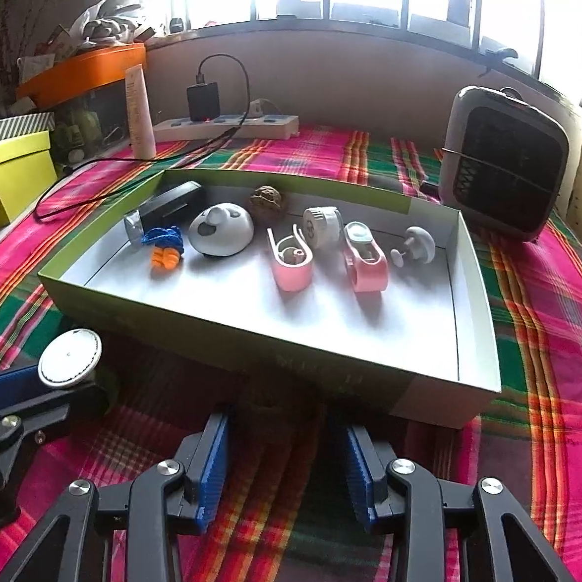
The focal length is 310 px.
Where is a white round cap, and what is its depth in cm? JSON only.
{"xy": [322, 226], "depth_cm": 17.7}
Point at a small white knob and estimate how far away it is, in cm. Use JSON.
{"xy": [415, 245], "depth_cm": 17.5}
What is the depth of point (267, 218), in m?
0.201
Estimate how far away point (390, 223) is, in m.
0.203
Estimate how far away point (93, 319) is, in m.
0.147
